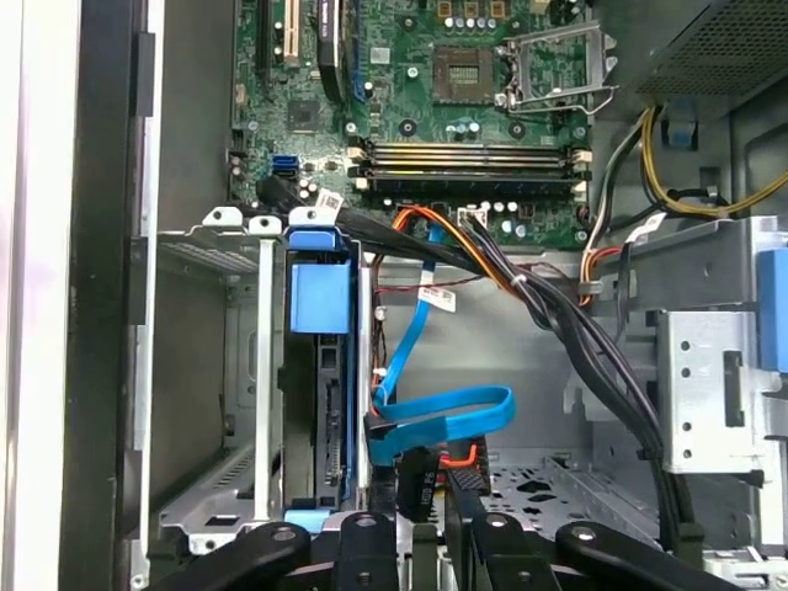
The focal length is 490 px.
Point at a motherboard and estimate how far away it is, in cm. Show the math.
Position in the image: (447, 105)
Endpoints: (233, 104), (589, 126)
Apparent size = sqrt((589 - 233)^2 + (126 - 104)^2) = 357 px
Actual size: about 24.3 cm
Depth = focal length * actual size / apparent size = 490 * 24.3 / 357 = 33.4 cm
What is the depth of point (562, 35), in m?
0.322
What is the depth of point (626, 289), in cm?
26.4
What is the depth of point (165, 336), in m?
0.234
